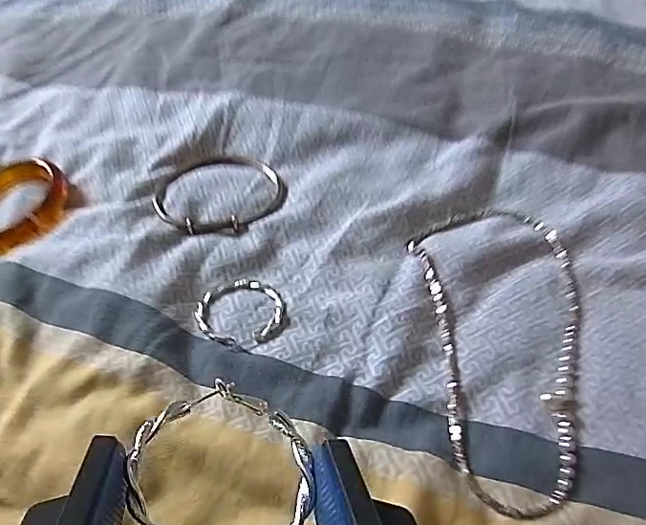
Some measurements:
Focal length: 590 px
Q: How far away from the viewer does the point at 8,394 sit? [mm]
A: About 221 millimeters
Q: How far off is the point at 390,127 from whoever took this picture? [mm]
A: About 353 millimeters
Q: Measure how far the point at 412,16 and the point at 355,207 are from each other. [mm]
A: About 266 millimeters
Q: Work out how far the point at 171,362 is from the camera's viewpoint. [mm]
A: About 236 millimeters
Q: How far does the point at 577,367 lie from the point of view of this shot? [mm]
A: About 227 millimeters
